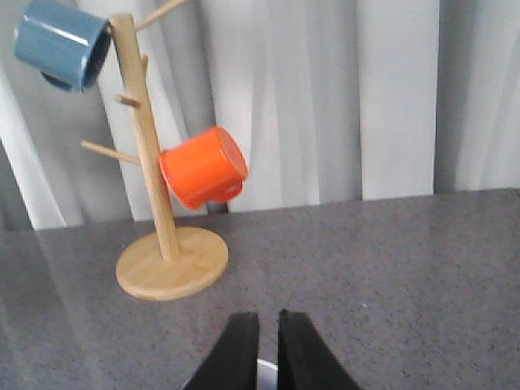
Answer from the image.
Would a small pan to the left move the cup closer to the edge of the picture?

no

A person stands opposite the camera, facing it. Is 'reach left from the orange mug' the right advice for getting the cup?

no

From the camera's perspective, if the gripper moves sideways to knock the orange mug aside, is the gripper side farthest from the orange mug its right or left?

right

